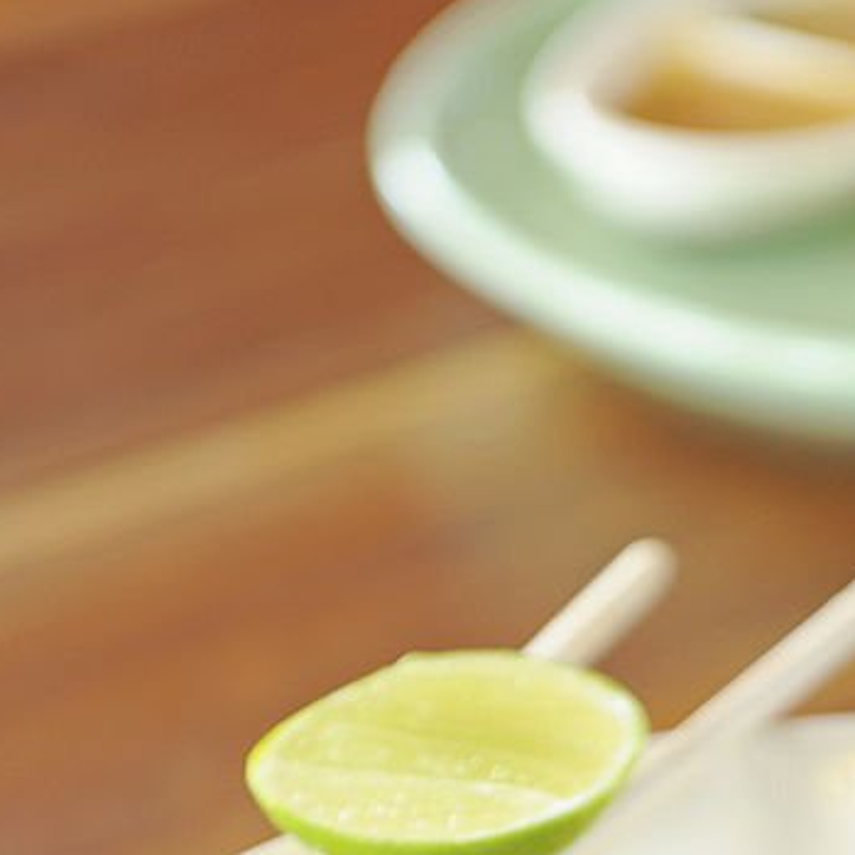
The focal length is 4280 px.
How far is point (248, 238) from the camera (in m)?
0.637
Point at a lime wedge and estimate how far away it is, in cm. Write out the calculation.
Location: (447, 765)
Edges: (256, 799), (643, 733)
Apparent size = √((643 - 256)² + (799 - 733)²) = 393 px
Actual size ≈ 3.9 cm
Distance = focal length × actual size / apparent size = 4280 × 3.9 / 393 = 42.5 cm
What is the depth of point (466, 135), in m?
0.635
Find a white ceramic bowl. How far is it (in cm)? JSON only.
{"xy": [799, 153], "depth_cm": 59.6}
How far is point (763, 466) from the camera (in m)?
0.573
